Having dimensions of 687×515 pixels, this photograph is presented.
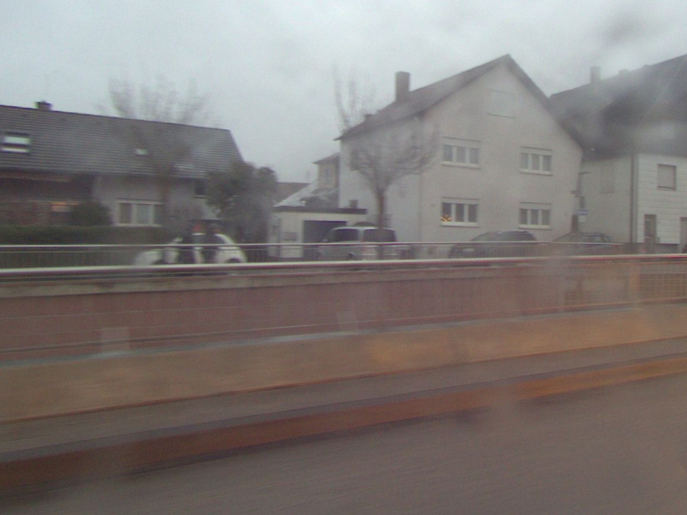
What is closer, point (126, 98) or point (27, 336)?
point (27, 336)

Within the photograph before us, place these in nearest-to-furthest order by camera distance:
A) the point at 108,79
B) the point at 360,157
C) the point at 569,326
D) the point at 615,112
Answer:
the point at 569,326 → the point at 108,79 → the point at 360,157 → the point at 615,112

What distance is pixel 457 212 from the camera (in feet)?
95.7

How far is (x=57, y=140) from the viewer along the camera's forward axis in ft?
107

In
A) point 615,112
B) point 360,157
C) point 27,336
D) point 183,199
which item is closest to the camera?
point 27,336

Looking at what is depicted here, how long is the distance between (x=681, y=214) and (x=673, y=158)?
140 inches

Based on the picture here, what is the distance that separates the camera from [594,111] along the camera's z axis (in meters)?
38.5

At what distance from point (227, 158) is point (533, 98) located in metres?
16.1

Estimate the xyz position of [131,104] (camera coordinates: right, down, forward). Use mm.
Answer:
(-5102, -3603, 15094)

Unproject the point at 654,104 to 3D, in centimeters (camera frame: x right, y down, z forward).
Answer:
(1894, -892, 3451)

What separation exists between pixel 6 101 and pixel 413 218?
77.7ft

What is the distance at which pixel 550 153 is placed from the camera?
3097cm

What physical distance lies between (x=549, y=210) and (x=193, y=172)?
19.1 meters

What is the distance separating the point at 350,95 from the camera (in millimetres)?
17982

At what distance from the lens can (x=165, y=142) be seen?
1480cm

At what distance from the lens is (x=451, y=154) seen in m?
28.5

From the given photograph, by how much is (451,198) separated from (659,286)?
69.1 ft

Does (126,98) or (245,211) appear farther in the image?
(245,211)

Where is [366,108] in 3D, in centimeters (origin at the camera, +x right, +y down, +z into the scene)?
(62, -386, 1603)

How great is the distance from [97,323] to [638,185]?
3213 cm

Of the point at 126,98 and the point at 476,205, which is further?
the point at 476,205

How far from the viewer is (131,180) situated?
32696 millimetres

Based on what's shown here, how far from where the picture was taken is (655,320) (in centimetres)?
732
